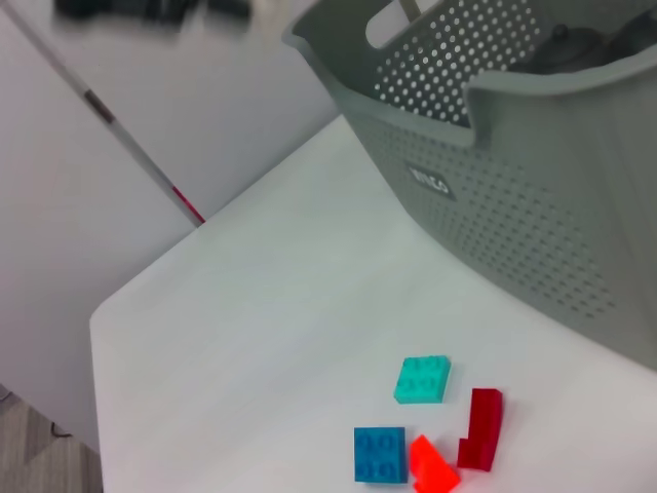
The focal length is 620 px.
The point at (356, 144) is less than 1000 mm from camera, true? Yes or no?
Yes
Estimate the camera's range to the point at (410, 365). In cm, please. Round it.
41 cm
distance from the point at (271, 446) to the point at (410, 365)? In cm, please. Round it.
12 cm
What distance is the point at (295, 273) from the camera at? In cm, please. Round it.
60 cm
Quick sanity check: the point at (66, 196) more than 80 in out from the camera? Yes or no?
No
